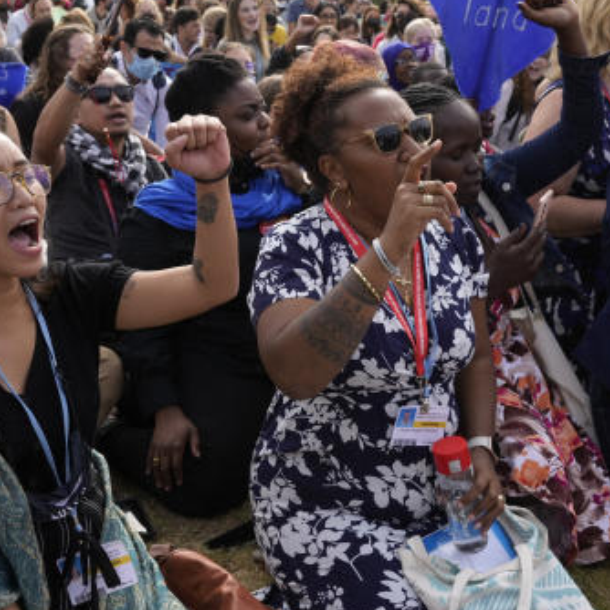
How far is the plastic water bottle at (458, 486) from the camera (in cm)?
337.5
